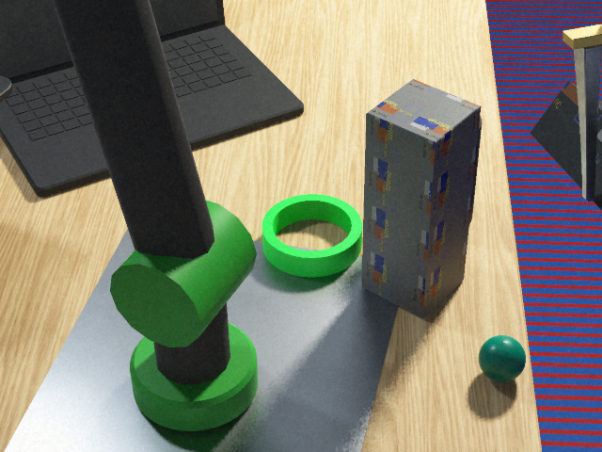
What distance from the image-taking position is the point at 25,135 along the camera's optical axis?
1.284 metres

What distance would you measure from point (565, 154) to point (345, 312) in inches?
15.91

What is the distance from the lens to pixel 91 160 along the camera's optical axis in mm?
1247

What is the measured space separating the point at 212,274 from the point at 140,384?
134mm

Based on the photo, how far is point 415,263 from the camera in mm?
1040

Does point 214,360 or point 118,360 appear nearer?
point 214,360

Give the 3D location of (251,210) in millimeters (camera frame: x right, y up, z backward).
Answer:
(-50, 16, -1198)

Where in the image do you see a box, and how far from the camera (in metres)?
[418,195], 0.993 metres

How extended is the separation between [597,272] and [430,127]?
5.448 ft

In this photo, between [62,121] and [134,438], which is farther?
[62,121]

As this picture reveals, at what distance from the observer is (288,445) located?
37.86 inches

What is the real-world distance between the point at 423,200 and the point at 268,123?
35.9 centimetres

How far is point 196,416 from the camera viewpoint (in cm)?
95.9

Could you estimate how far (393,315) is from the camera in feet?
3.532

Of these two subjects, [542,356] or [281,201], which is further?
[542,356]

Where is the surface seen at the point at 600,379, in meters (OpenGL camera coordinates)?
(0.577, -0.296, -2.291)

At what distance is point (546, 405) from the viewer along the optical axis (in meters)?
2.243

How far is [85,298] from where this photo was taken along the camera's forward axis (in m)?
1.100
